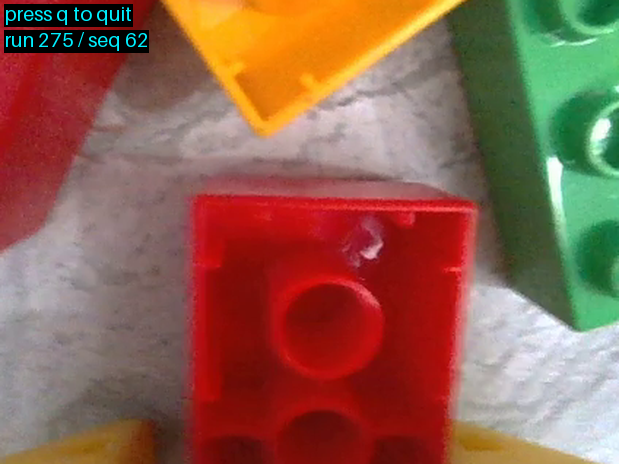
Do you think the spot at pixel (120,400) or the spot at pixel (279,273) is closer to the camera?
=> The spot at pixel (279,273)
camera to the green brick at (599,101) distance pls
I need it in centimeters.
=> 6.6 cm
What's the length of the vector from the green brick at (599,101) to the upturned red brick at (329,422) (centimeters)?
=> 5.0 cm
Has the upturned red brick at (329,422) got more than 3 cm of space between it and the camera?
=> Yes
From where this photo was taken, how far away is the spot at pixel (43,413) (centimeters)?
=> 8.8 cm
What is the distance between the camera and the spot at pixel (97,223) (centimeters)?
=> 8.3 cm
